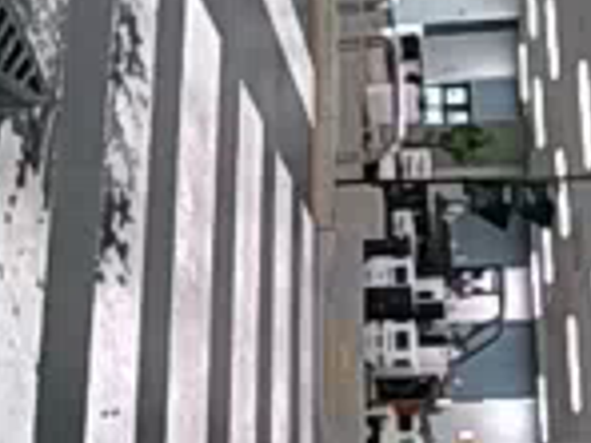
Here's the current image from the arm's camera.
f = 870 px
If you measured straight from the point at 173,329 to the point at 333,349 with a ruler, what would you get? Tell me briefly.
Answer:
12 ft or so.
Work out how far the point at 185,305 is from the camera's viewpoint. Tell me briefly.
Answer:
The point at 185,305 sits about 12 ft away.
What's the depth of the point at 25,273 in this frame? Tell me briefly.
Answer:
Its depth is about 8 ft.
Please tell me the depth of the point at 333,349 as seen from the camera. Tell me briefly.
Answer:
The camera is 23 ft from the point at 333,349.
